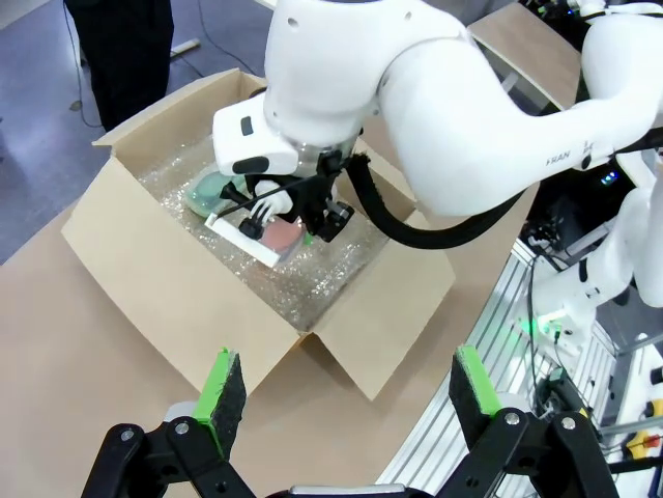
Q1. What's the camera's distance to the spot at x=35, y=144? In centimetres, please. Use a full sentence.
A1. From where the picture was taken, the spot at x=35, y=144 is about 138.9 centimetres away.

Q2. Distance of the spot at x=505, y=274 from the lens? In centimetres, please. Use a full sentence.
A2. From the lens, the spot at x=505, y=274 is about 84.9 centimetres away.

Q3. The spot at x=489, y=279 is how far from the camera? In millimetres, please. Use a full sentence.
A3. In this image, the depth of the spot at x=489, y=279 is roughly 635 millimetres.

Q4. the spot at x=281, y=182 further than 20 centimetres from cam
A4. yes

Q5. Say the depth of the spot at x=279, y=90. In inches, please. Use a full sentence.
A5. Seen from the camera, the spot at x=279, y=90 lies at a depth of 10.1 inches.

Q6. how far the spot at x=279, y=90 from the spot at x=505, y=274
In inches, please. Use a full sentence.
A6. The vector from the spot at x=279, y=90 to the spot at x=505, y=274 has a length of 30.3 inches.

